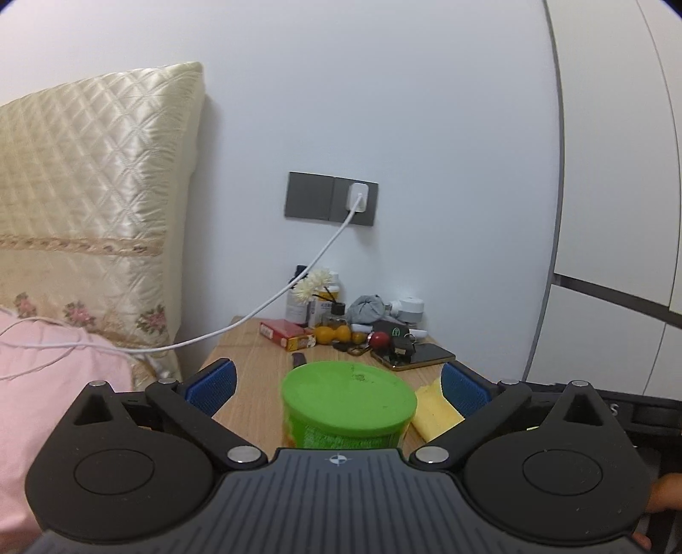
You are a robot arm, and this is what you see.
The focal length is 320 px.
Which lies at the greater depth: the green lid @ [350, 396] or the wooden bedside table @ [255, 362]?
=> wooden bedside table
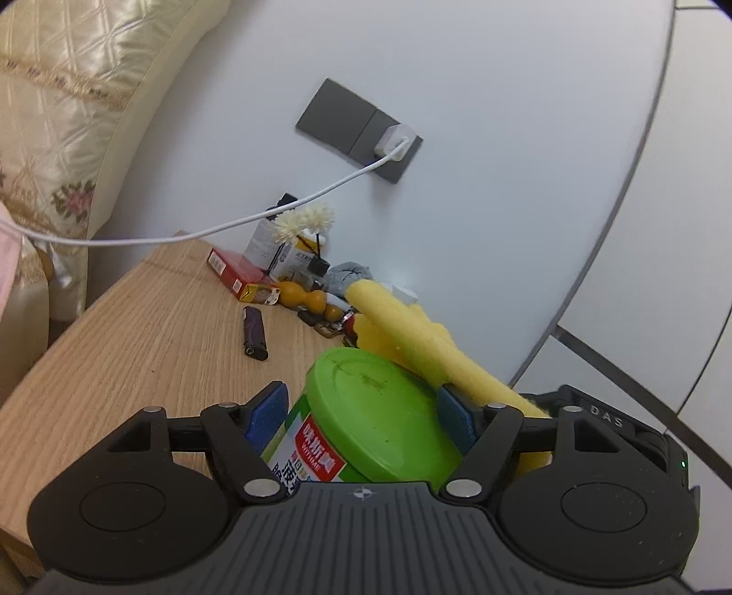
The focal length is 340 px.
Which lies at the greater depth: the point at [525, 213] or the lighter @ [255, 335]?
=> point at [525, 213]
